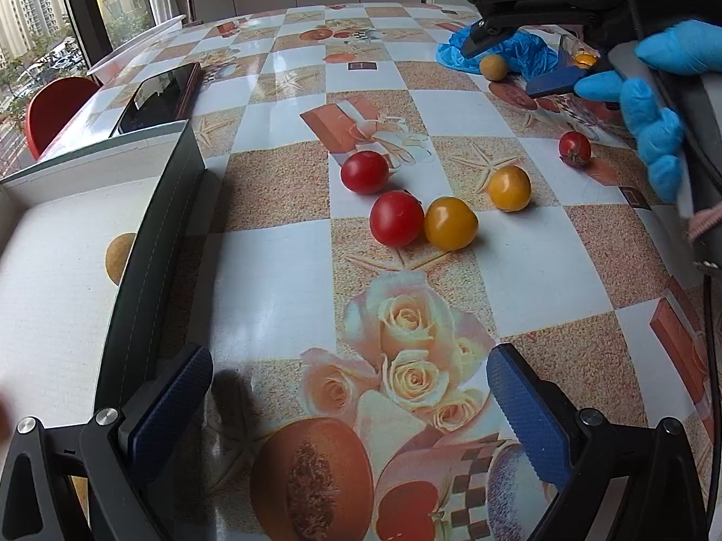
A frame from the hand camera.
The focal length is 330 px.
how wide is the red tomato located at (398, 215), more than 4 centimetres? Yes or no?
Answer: No
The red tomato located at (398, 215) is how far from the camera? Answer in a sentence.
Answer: From where the picture was taken, the red tomato located at (398, 215) is about 13.4 centimetres away.
